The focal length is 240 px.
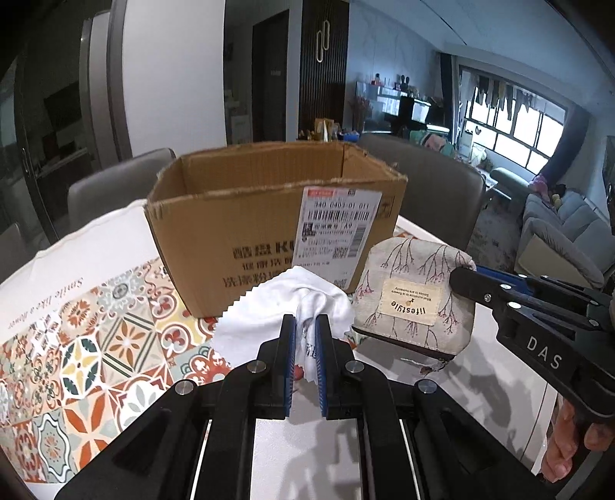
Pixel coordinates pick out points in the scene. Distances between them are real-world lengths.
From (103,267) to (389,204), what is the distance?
0.448 meters

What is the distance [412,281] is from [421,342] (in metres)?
0.044

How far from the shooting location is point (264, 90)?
2542 mm

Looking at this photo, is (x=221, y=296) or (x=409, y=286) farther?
(x=221, y=296)

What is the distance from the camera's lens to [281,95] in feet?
7.592

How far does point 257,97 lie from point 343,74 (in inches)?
50.21

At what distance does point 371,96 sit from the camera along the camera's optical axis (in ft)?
8.091

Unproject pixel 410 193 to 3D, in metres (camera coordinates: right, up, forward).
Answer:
(0.238, 0.153, 0.480)

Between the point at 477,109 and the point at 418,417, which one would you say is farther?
the point at 477,109

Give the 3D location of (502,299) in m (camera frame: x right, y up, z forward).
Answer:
(0.105, -0.020, 0.092)

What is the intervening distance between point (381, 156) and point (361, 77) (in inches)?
108.70

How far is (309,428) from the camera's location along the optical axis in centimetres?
16.8

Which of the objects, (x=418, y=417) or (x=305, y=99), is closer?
(x=418, y=417)

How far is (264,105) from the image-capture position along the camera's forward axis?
8.777 ft

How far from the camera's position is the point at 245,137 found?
3157mm

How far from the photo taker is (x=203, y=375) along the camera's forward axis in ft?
0.655

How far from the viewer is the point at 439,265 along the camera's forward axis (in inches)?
5.78

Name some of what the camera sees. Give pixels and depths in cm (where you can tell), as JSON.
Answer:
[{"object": "bunched white cloth", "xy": [276, 304], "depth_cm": 13.3}, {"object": "cardboard box", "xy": [268, 231], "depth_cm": 19.3}, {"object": "patterned tablecloth", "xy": [95, 346]}, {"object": "pouch", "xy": [415, 292], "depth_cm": 15.4}]
